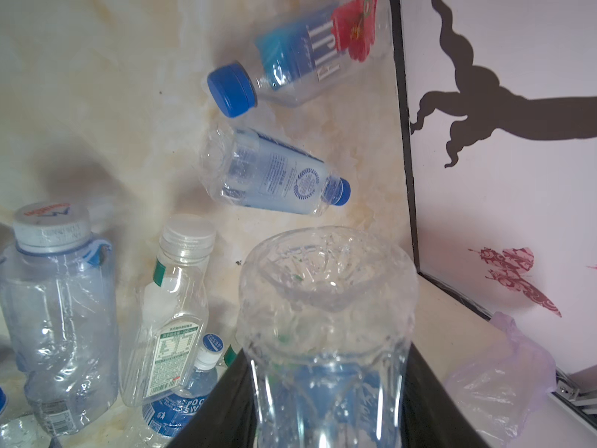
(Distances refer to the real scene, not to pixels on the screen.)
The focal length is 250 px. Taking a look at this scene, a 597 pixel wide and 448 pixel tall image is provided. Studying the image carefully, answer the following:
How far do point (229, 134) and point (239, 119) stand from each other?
45mm

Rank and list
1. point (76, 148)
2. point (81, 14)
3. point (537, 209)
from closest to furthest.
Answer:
point (81, 14)
point (76, 148)
point (537, 209)

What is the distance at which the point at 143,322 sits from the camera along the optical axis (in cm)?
22.1

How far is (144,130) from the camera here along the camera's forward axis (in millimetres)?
194

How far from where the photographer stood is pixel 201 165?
0.224 metres

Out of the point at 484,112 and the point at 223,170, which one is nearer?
the point at 223,170

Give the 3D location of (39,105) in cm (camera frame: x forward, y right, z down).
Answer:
(16.2, -15.1, -6.5)

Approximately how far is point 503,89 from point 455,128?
0.083 meters

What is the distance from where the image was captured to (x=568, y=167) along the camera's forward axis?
10.32 inches

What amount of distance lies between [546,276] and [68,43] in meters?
0.653

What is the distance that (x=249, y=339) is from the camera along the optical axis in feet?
0.264

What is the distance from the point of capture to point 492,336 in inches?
15.22

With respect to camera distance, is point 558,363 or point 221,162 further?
point 558,363

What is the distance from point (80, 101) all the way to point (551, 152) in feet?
1.480

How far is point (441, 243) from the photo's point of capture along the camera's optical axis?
60.6 centimetres

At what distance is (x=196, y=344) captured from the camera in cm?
25.1

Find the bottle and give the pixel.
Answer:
[326, 310]

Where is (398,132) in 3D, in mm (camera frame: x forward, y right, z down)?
(360, 153, -130)
